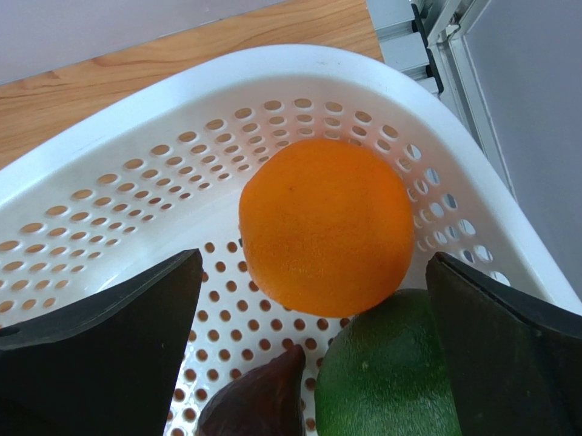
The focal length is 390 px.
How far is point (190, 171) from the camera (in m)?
0.174
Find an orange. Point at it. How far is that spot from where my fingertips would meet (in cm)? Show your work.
Where the fingertips would meet: pixel (311, 261), depth ≈ 14.9 cm
Orange: pixel (327, 227), depth ≈ 13.9 cm
Forward = object depth - fingertip depth = 13.9 - 14.9 = -1.0 cm
Right of the fingertips ≈ 0.6 cm
Down from the fingertips ≈ -1.3 cm
Distance = √(forward² + right² + down²) = √((-1.0)² + 0.6² + (-1.3)²) = 1.7 cm
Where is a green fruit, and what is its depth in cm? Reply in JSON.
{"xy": [383, 394], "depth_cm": 14.5}
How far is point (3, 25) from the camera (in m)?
0.181
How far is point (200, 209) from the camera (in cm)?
21.0
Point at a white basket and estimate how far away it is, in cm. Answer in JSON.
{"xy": [119, 195], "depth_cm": 16.2}
